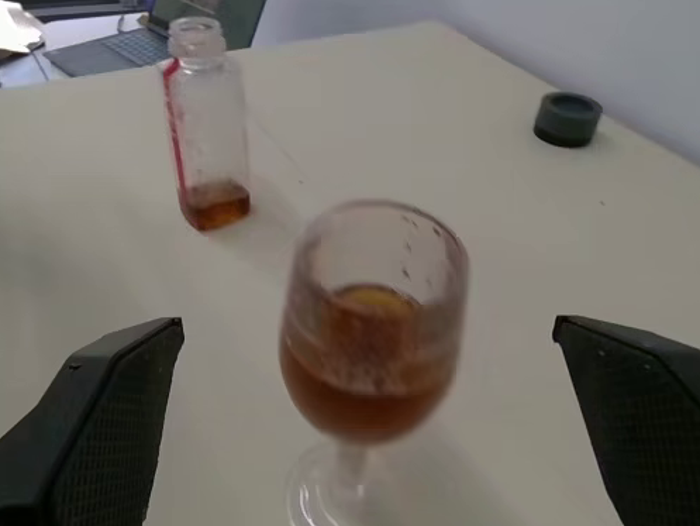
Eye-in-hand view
> I'm trying to figure out if the drink at x=216, y=206 or the point at x=400, y=522 is closer to the camera. Which?
The point at x=400, y=522.
> How far is the drink at x=216, y=206 from the point at x=400, y=522, in centimeters? A rough figure will do.
28 cm.
> Is the point at x=483, y=55 out past 46 cm from the camera? Write 1 for yes and 0 for no.
1
